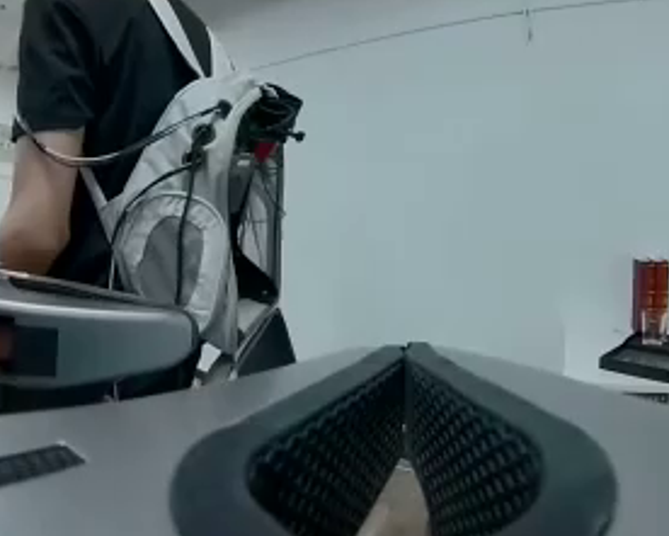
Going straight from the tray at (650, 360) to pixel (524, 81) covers 3.9 feet.
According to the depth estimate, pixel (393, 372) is 0.4 feet from the camera.
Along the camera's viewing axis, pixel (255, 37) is 7.1 feet out.
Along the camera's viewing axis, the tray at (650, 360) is 2.6 feet out.
